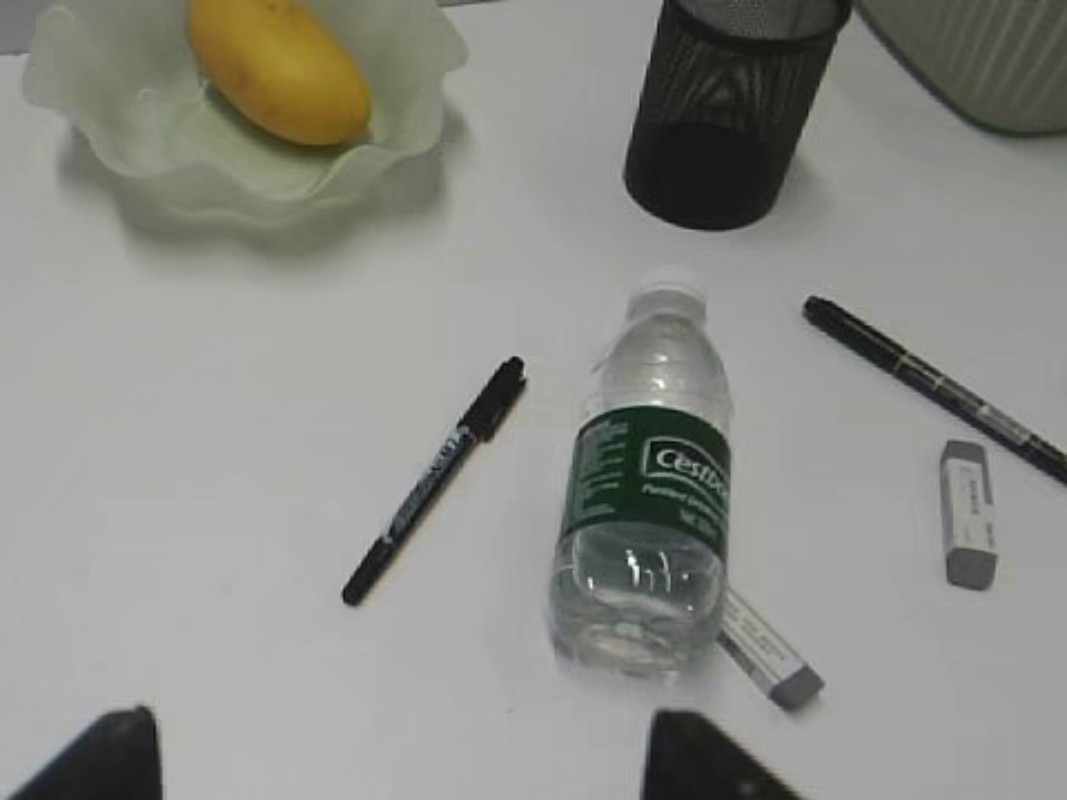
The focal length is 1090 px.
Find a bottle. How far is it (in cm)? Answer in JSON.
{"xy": [638, 567], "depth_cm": 36.7}
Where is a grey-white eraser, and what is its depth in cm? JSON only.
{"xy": [965, 491], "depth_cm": 44.0}
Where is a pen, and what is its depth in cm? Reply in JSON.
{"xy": [491, 406], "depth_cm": 46.5}
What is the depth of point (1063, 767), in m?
0.381
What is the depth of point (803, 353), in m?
0.498
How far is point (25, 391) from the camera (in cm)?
47.9
